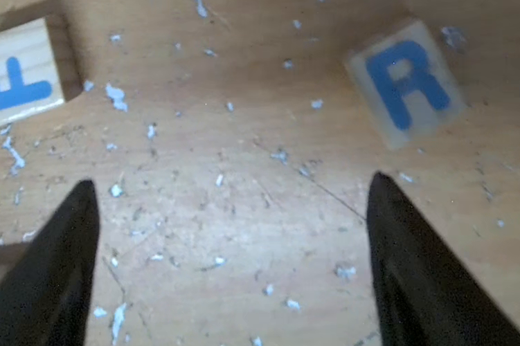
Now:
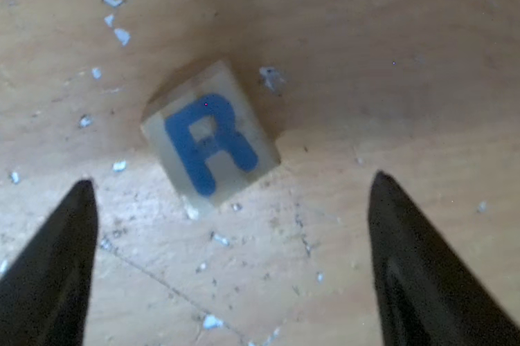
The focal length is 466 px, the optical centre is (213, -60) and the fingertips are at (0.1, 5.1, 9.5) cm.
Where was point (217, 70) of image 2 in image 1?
[410, 21]
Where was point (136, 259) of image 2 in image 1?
[330, 186]
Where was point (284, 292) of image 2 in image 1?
[465, 233]
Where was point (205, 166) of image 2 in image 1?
[402, 103]
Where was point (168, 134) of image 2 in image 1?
[369, 73]
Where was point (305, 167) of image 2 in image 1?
[485, 120]
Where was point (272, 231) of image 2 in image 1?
[454, 175]
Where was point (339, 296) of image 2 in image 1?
[519, 243]
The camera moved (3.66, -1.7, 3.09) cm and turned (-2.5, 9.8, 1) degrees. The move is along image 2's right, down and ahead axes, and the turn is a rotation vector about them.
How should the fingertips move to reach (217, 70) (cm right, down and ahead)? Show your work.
Match in image 1: (410, 21)
Lens distortion: small
Without the rotation = (410, 21) rotated by (2.5, -9.8, -1) degrees = (322, -6)
Parallax in x = 322 − 217 = 105 px
Pixels from centre = 322 − 213 = 109 px
Depth = (focal length × move right − pixels from centre × move ahead) ÷ parallax = (466 × 3.66 − 109 × 3.09) ÷ 105 = (1705.56 − 336.81) ÷ 105 = 1368.75 ÷ 105 = 13.0 cm
Right of the camera ≈ 0.1 cm
Down from the camera ≈ 3.4 cm
From the fingertips = (right, down, depth) − fingertips = (0.1, 3.4, 13.0) − (0.1, 5.1, 9.5) = (0.0, -1.7, 3.5) cm
Between the fingers? no
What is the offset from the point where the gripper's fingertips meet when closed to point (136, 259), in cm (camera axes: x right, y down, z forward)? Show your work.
Match in image 1: (330, 186)
Lens distortion: small
Without the rotation = (330, 186) rotated by (2.5, -9.8, -1) degrees = (250, 153)
Parallax in x = 250 − 136 = 114 px
Pixels from centre = 250 − 213 = 37 px
Depth = (focal length × move right − pixels from centre × move ahead) ÷ parallax = (466 × 3.66 − 37 × 3.09) ÷ 114 = (1705.56 − 114.33) ÷ 114 = 1591.23 ÷ 114 = 14.0 cm
Right of the camera ≈ -2.3 cm
Down from the camera ≈ 9.0 cm
From the fingertips = (right, down, depth) − fingertips = (-2.3, 9.0, 14.0) − (0.1, 5.1, 9.5) = (-2.4, 3.9, 4.5) cm
Between the fingers? no
